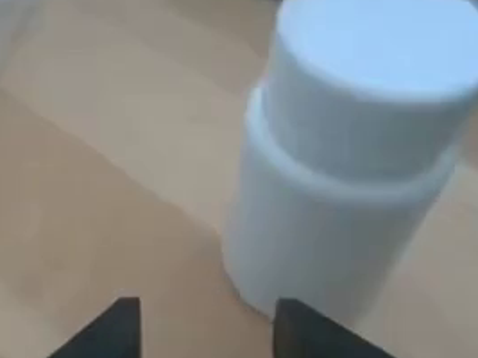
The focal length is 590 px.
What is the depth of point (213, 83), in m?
0.19
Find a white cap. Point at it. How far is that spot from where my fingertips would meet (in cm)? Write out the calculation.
Where the fingertips would meet: at (210, 341), depth ~ 10.9 cm
White cap: at (387, 52), depth ~ 9.7 cm
Forward = object depth - fingertip depth = 9.7 - 10.9 = -1.2 cm
Right of the fingertips ~ 2.8 cm
Down from the fingertips ~ -5.0 cm
Straight-line distance = sqrt(forward**2 + right**2 + down**2) = sqrt((-1.2)**2 + 2.8**2 + (-5.0)**2) = 5.9 cm
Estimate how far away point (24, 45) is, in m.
0.20
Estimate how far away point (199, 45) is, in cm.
20.4
